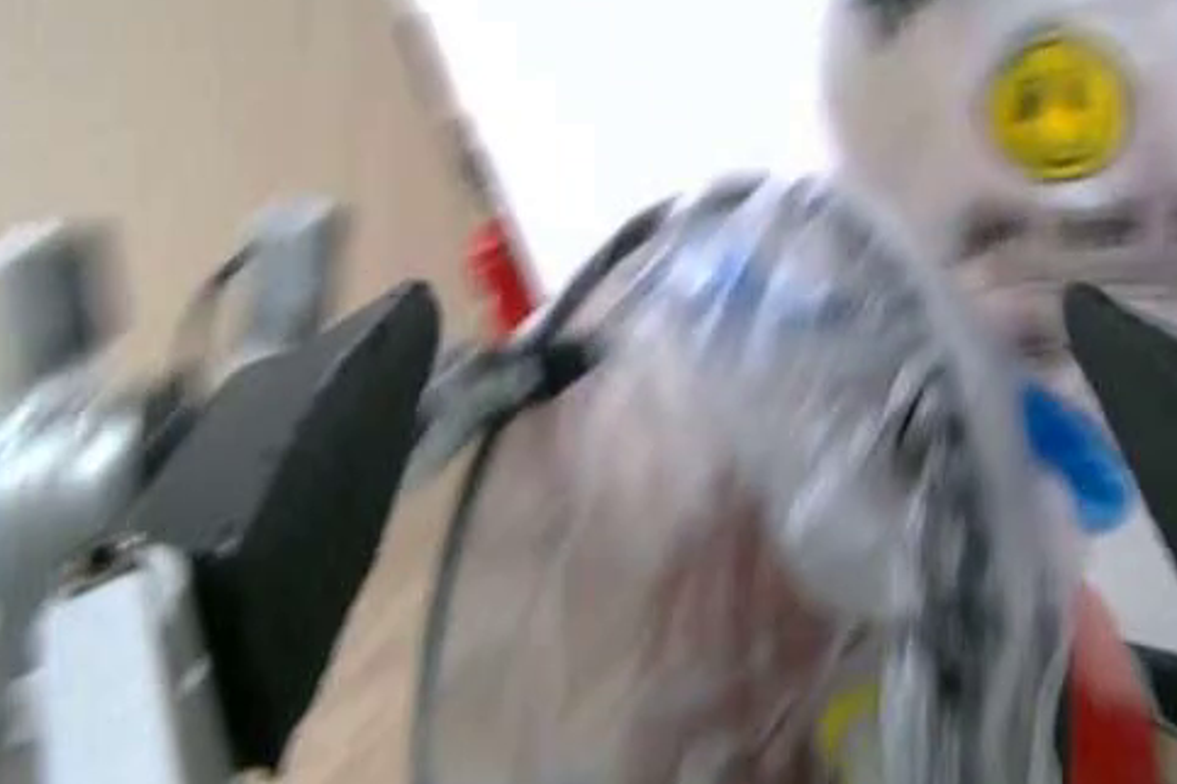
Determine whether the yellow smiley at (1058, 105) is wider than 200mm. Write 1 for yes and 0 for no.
0
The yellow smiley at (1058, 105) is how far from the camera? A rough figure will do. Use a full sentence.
The yellow smiley at (1058, 105) lies at roughly 429mm from the camera.
